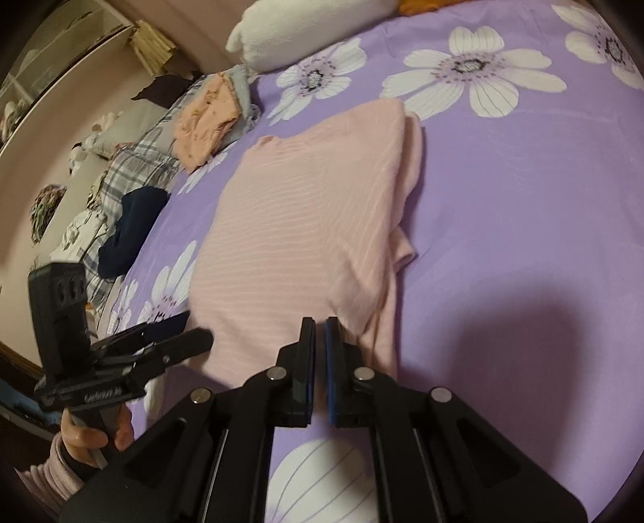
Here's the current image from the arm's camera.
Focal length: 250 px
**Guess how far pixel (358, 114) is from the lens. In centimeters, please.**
roughly 17.0 centimeters

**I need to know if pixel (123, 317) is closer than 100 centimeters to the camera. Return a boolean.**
true

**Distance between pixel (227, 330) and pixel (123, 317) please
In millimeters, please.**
roughly 462 millimeters

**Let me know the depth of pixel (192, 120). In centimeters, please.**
roughly 50.2 centimeters

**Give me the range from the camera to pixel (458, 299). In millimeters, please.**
roughly 102 millimeters

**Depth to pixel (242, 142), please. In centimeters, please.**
roughly 45.6 centimeters

